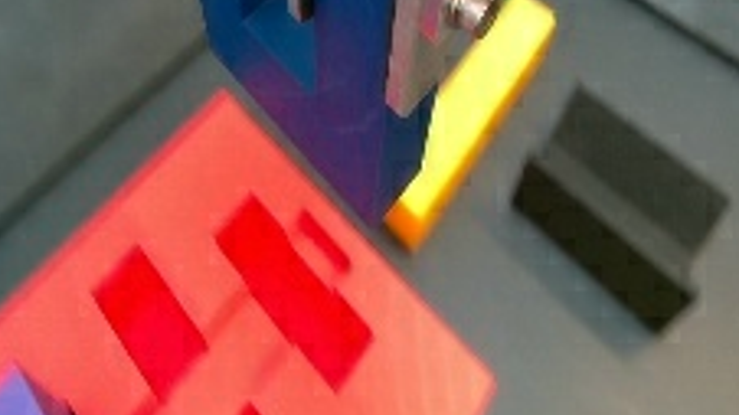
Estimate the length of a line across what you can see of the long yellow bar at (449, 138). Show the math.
True size ≈ 20.2 cm
Endpoints: (390, 228), (538, 4)
Size in the image = √((538 - 390)² + (228 - 4)²) = 268 px
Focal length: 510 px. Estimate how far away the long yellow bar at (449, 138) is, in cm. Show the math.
Distance = focal length · true size / size in the image = 510 · 20.2 / 268 = 38.4 cm
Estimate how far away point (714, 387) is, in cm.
33.2
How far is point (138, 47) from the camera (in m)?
0.432
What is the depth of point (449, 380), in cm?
28.2
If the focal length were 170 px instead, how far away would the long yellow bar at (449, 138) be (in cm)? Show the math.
Distance = focal length · true size / size in the image = 170 · 20.2 / 268 = 12.8 cm
